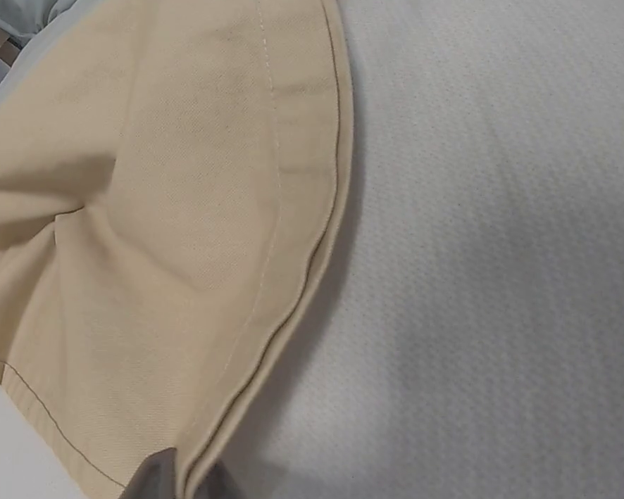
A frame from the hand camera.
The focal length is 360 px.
What distance separates the point at column 465, row 294 from the camera? 0.087 m.
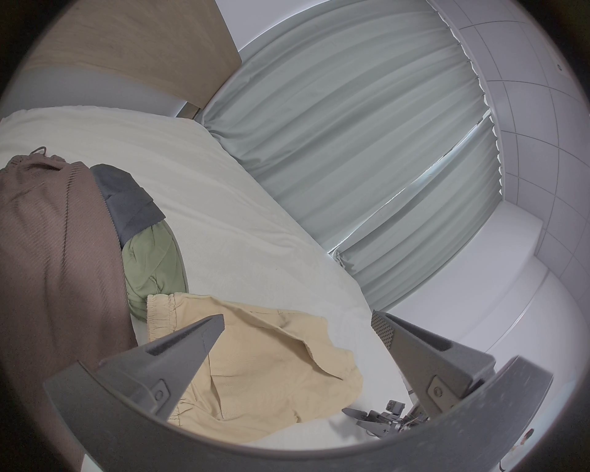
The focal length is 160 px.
What distance separates the point at column 195, row 256 from the camera? 0.266 m.
